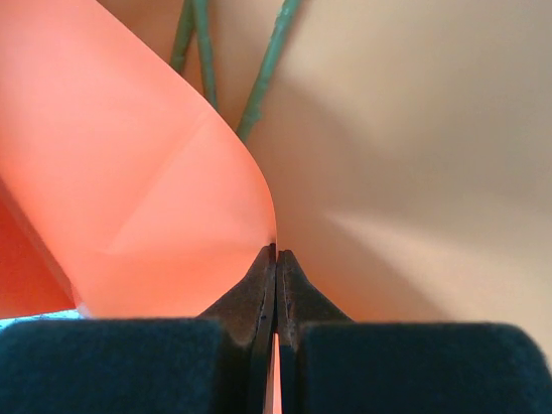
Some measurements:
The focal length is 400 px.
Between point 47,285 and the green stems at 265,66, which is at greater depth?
point 47,285
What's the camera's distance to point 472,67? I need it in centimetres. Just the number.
12.4
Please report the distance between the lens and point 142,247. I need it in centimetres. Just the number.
16.7
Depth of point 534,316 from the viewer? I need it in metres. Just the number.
0.155
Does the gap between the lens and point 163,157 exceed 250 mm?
no
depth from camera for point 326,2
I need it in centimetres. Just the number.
12.8
